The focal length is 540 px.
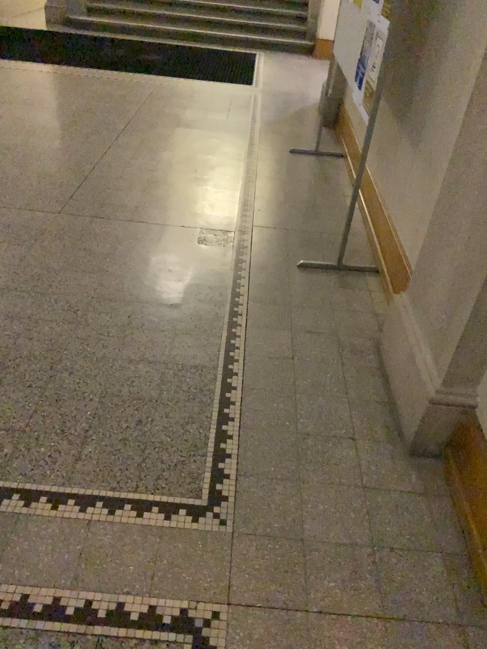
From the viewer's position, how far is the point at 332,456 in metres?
1.78

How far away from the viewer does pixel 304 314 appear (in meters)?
2.47

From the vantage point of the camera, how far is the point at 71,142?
4.09m

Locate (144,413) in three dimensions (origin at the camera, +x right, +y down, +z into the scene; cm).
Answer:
(-34, 33, 187)

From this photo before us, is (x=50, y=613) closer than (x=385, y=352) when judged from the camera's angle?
Yes

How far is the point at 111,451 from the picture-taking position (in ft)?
5.66

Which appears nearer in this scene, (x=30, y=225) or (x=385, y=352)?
(x=385, y=352)

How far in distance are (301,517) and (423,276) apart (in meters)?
0.93

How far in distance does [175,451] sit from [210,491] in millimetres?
196

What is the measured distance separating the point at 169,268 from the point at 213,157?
1707mm

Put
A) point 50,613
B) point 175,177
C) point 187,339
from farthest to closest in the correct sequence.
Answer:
1. point 175,177
2. point 187,339
3. point 50,613

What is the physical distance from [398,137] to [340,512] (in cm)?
197

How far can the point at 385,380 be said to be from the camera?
6.88 ft

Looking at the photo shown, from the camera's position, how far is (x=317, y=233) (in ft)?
10.4

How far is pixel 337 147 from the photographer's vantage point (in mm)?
4477

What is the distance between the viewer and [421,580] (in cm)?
146

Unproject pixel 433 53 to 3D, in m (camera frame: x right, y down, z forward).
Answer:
(0.88, -1.22, 2.47)

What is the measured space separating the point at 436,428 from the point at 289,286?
43.8 inches

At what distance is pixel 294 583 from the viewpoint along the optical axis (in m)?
1.42

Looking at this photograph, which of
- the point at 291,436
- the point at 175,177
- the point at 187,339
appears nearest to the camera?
the point at 291,436

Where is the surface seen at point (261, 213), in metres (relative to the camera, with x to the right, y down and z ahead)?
(0.12, -0.65, 3.33)

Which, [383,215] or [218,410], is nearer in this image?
[218,410]

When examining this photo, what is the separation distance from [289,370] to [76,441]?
2.77ft
